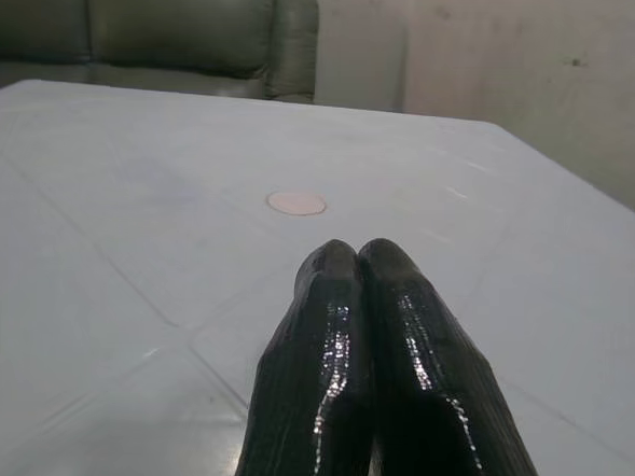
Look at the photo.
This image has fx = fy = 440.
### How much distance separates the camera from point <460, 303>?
28.6 cm

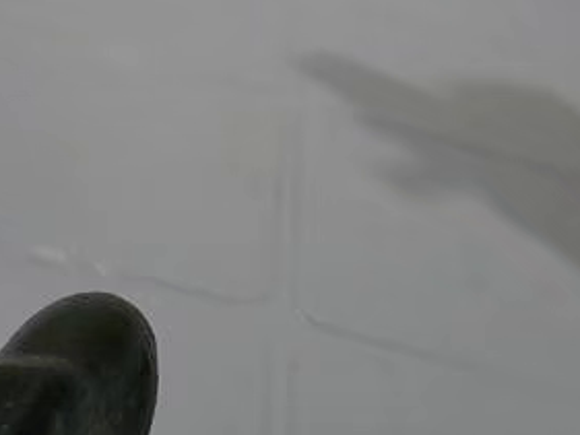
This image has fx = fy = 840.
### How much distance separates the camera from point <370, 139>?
26.8 cm

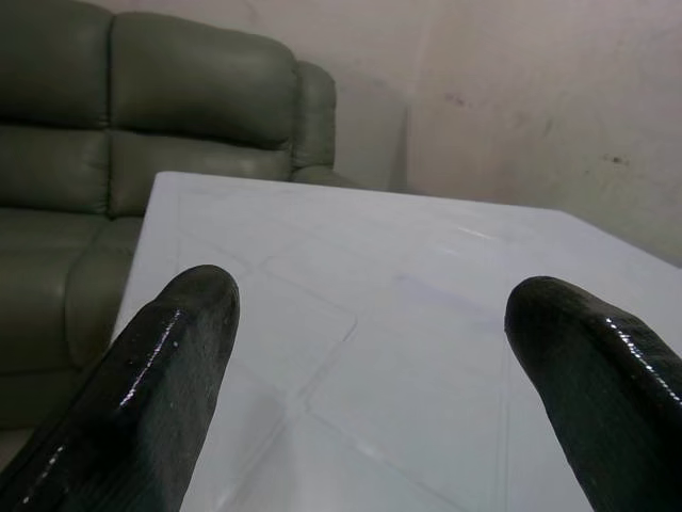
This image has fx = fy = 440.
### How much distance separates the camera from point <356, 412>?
24.5 cm

